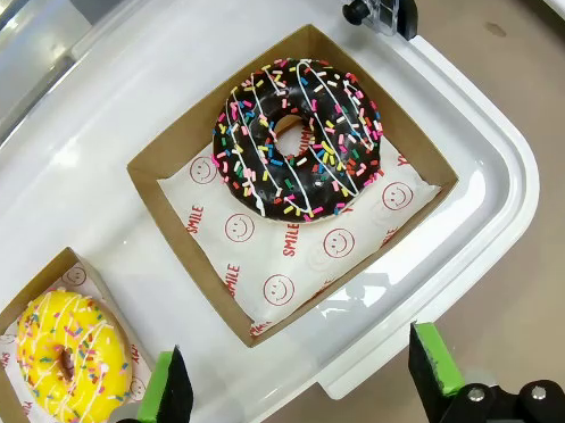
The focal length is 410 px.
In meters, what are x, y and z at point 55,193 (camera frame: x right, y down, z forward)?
(-0.168, -0.013, 0.273)

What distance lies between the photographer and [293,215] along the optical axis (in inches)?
8.52

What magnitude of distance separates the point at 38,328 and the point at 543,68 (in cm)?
38.6

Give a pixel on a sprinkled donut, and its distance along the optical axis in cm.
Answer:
[297,140], 22.7 cm

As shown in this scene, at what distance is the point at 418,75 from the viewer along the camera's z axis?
8.93 inches

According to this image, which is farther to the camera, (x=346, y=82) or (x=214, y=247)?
(x=214, y=247)

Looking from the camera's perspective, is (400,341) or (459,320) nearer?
(400,341)

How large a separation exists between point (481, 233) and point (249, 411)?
0.17 meters

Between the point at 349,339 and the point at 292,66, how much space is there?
0.15 m

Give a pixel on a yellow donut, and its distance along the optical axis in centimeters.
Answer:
(71, 355), 22.4 centimeters

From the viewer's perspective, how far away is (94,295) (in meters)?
0.25

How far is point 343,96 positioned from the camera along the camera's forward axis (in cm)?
21.2

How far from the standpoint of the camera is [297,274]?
229 mm

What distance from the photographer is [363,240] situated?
224 millimetres

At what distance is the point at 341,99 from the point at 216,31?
11.8 cm

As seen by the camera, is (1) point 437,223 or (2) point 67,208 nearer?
(1) point 437,223

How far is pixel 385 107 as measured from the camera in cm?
22.2

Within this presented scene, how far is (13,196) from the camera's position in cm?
28.1

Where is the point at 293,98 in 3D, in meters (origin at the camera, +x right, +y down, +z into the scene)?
(0.006, -0.061, 0.215)
